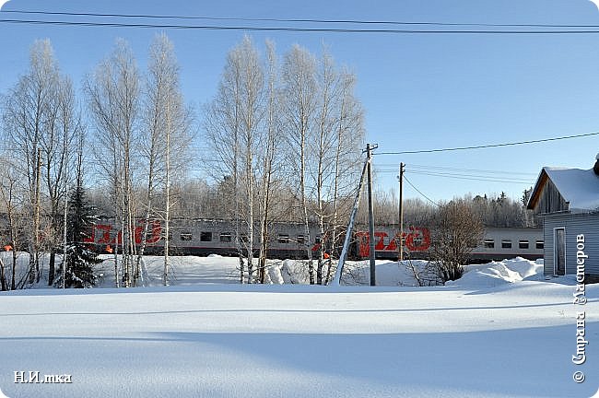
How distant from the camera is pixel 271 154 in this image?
21625mm

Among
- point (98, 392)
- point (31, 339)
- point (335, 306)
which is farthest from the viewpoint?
point (335, 306)

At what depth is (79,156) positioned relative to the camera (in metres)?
23.6

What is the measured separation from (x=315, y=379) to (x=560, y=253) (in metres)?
15.4

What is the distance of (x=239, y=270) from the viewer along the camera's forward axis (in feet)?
80.3

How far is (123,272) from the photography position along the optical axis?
21172 millimetres

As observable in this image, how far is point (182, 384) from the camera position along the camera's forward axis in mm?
3666

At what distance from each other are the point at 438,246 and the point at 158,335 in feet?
64.2

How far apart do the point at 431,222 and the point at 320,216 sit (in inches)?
408

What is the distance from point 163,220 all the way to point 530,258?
25.1m

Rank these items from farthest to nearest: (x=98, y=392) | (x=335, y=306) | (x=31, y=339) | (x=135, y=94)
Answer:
(x=135, y=94), (x=335, y=306), (x=31, y=339), (x=98, y=392)

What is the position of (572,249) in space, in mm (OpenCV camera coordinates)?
(8619, 1584, 15695)

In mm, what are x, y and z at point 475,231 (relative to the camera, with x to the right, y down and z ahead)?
(7914, 1467, 22312)

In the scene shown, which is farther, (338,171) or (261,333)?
(338,171)

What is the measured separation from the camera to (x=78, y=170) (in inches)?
932

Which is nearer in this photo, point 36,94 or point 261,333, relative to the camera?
point 261,333

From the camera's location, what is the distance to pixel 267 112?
21.5 meters

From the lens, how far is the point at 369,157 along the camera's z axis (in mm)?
18609

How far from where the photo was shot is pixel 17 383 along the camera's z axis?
12.3 ft

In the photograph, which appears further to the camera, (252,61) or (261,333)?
(252,61)

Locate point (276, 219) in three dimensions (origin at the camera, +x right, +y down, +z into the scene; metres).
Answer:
(-1.08, 0.99, 23.75)

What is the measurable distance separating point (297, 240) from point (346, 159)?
731cm

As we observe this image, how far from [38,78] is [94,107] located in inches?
157
